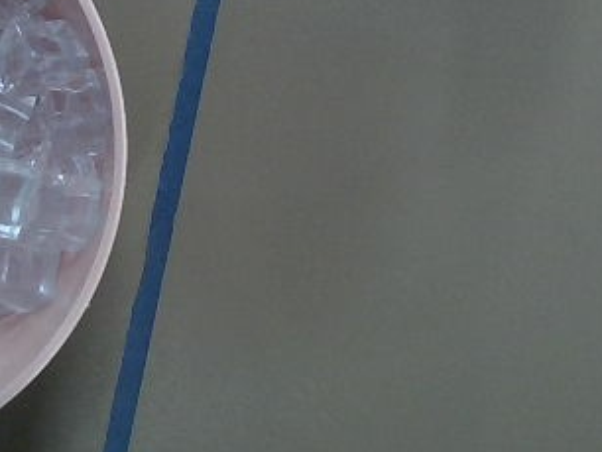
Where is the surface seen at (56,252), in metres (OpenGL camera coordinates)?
(-0.086, -0.009, -0.314)

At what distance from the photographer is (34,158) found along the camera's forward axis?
31.3cm

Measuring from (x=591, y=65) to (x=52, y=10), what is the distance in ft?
0.710

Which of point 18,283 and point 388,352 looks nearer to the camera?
point 18,283

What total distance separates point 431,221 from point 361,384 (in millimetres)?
74

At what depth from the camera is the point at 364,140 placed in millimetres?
375

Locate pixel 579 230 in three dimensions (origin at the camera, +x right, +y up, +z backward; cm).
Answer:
(11.4, -0.2, -38.5)

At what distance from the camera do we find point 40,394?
14.64 inches

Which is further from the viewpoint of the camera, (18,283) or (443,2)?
(443,2)

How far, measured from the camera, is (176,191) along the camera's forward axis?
0.370 meters

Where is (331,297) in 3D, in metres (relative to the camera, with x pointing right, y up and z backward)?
(0.012, -0.029, -0.379)

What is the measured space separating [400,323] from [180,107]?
127 mm

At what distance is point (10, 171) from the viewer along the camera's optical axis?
0.307m

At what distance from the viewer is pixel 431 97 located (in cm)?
37.5

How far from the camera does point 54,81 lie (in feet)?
1.016

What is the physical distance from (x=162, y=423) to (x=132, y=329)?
0.135ft

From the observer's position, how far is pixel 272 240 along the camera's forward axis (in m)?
0.375

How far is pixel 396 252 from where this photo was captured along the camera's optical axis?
0.380 m

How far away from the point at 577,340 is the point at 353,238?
0.102 m

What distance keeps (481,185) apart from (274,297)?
0.096 metres

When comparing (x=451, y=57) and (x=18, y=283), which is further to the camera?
(x=451, y=57)
